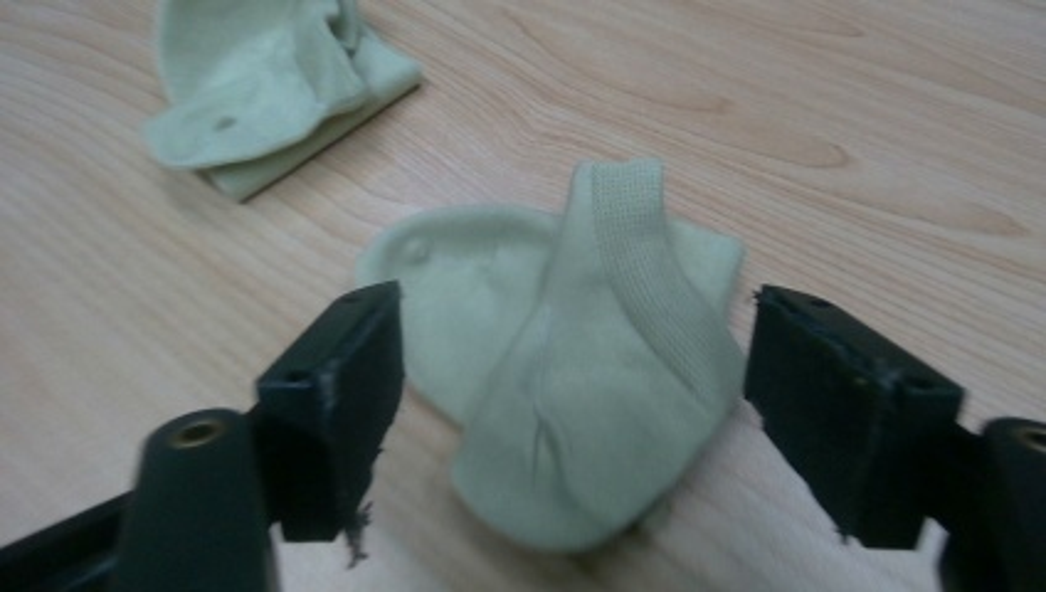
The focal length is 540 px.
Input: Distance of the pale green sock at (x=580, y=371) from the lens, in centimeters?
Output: 12.4
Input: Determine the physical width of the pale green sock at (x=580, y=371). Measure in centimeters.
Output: 8.3
